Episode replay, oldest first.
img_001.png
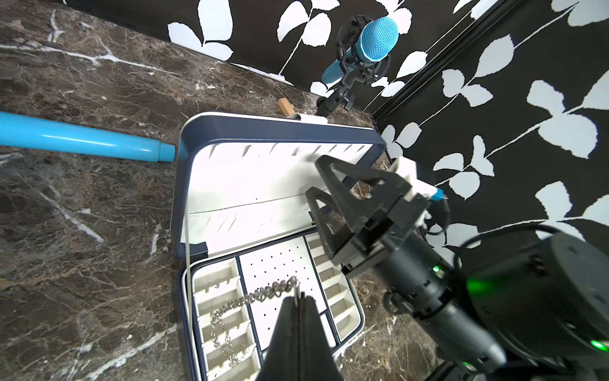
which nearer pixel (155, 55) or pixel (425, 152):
Pixel (155, 55).
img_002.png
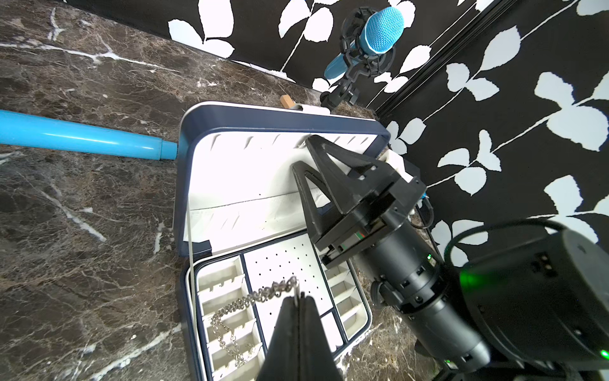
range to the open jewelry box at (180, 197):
6.6 in.
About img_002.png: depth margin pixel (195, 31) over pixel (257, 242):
7.6 in.
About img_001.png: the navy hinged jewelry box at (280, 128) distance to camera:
6.9 in.
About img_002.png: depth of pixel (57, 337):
8.0 in.
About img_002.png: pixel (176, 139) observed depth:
13.9 in.
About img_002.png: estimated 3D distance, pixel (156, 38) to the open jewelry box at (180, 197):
16.6 in.
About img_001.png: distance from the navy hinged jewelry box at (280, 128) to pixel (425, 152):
28.9 in.
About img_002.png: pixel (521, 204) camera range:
21.5 in.
